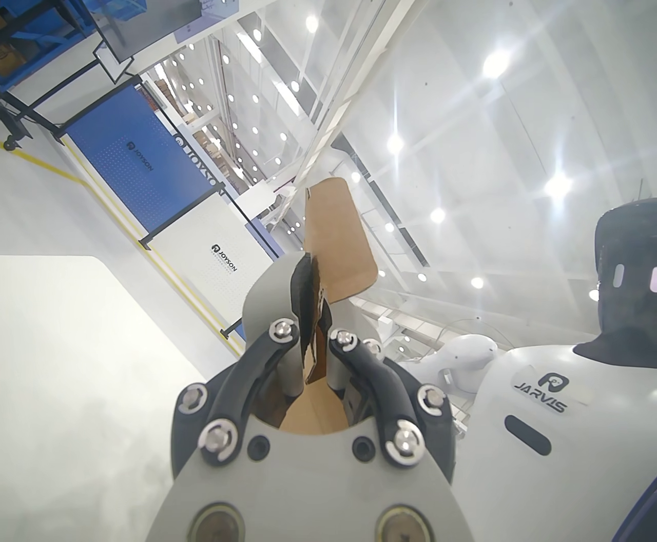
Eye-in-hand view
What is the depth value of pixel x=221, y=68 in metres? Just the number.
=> 5.56
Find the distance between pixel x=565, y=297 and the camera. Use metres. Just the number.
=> 3.70
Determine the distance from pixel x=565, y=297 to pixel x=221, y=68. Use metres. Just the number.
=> 8.38
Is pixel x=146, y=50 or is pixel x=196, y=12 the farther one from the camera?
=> pixel x=146, y=50
